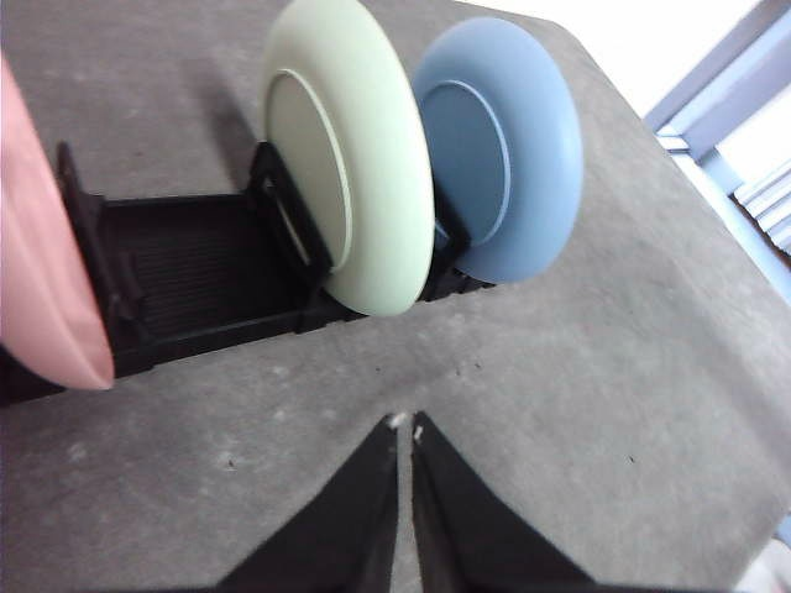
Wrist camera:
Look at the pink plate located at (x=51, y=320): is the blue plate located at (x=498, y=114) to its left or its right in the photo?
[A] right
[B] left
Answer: A
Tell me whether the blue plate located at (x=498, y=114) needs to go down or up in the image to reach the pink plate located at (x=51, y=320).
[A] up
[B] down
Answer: B
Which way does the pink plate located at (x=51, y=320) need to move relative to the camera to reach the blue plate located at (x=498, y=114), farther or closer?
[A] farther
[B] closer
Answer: A
